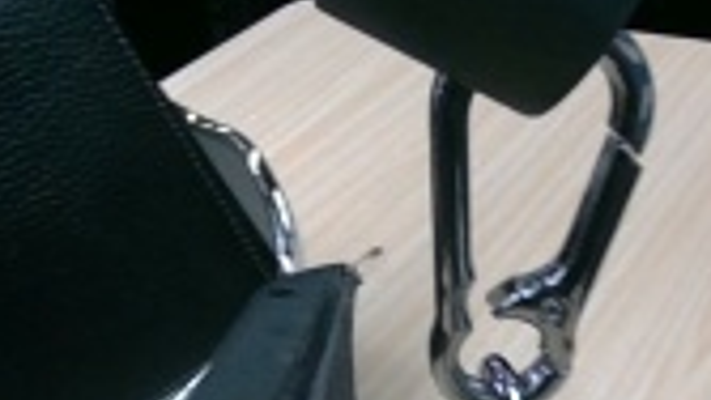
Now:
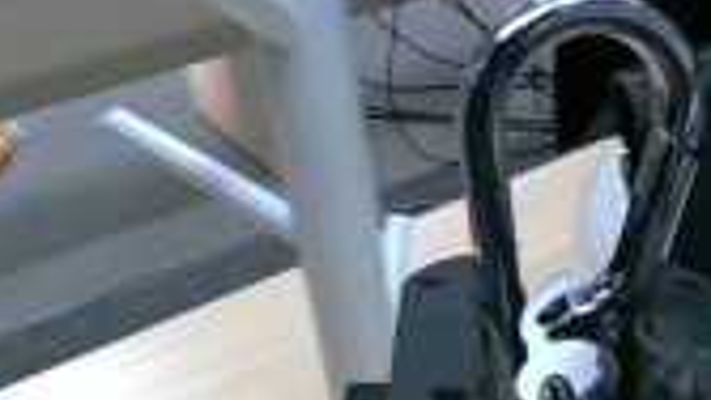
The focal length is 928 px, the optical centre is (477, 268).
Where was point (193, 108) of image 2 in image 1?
out of view
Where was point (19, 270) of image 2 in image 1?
out of view
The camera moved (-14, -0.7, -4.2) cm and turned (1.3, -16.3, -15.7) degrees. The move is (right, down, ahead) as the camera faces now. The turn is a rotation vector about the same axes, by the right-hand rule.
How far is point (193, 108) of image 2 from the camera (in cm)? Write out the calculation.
Same point in image 1: out of view, so can't triangulate
Estimated depth: about 207.8 cm
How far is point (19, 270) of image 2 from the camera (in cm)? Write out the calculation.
Same point in image 1: out of view, so can't triangulate
Estimated depth: about 165.7 cm
